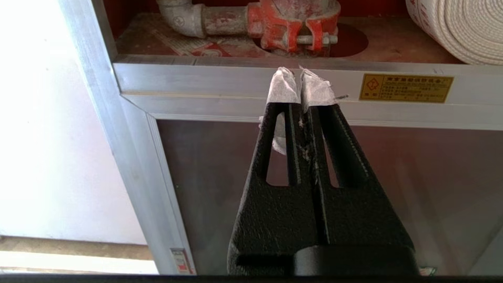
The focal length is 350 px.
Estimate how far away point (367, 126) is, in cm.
40.0
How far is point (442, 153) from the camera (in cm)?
42.6
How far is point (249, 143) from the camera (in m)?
0.430
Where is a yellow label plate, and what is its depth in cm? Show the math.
Pixel: (405, 88)
Endpoints: (361, 86), (449, 90)
Span in pixels = √((449 − 361)² + (90 − 86)²) = 88 px
Actual span ≈ 9.4 cm
Depth = focal length × actual span / span in pixels = 350 × 9.4 / 88 = 37.4 cm
